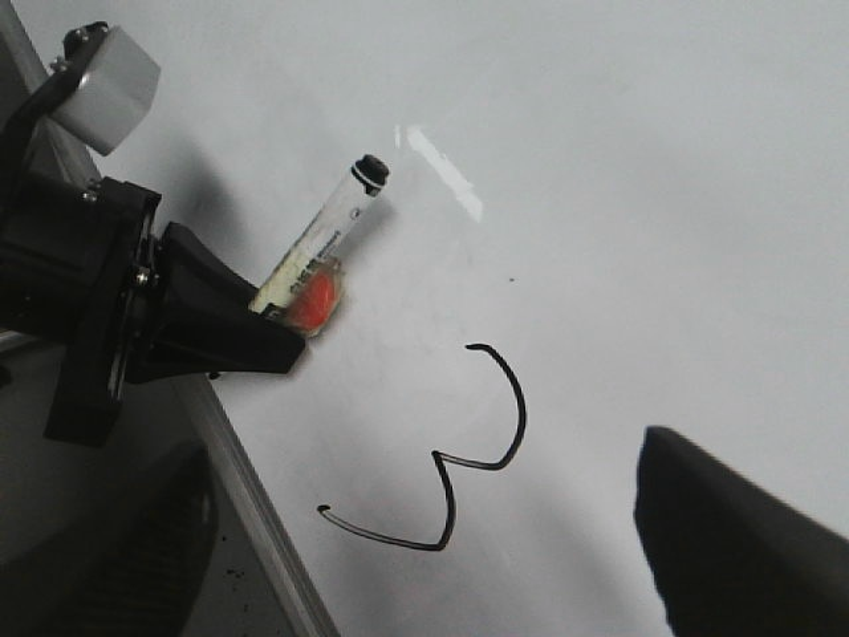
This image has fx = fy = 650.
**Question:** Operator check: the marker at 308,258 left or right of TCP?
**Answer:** Left

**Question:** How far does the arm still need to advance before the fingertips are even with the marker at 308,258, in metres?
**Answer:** 0.182 metres

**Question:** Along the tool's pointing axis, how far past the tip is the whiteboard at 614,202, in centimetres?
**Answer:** 15.8 centimetres

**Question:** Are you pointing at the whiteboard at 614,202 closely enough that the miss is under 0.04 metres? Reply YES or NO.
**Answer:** NO

